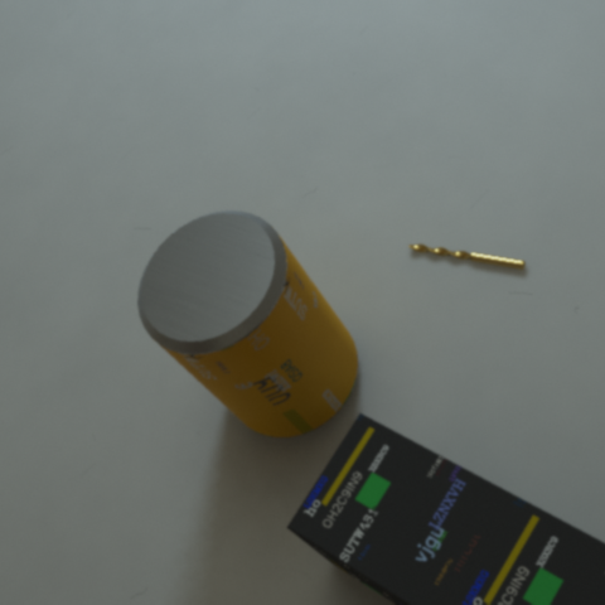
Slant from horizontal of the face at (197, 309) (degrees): 0
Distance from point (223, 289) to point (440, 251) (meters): 0.147
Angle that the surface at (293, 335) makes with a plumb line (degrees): 0
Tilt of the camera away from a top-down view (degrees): 36
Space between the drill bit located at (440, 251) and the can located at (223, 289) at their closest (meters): 0.056
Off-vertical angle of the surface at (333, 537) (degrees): 90
